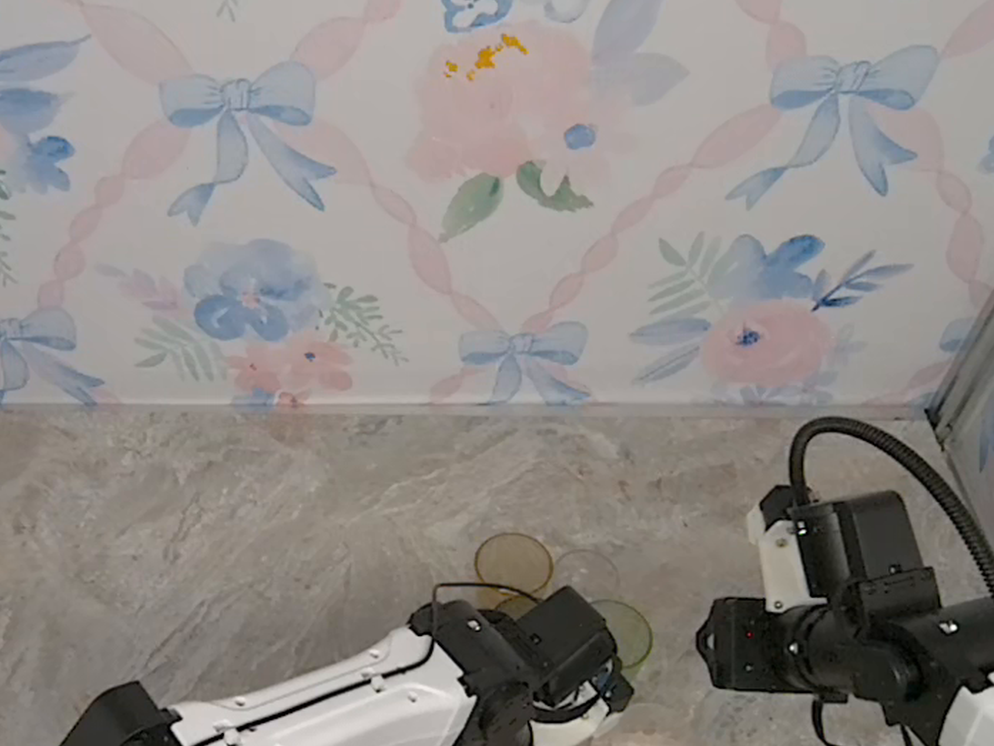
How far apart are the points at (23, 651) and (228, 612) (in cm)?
20.1
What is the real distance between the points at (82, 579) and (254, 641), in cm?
19.8
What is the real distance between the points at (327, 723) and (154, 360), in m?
0.785
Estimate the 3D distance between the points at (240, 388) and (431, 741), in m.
0.748
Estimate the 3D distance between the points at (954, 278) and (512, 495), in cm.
52.8
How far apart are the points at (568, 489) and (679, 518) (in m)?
0.123
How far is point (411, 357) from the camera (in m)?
1.239
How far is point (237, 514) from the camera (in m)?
1.154
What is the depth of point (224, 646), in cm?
104.7
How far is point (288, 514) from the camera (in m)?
1.155
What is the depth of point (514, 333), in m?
1.219
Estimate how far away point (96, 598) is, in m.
1.081
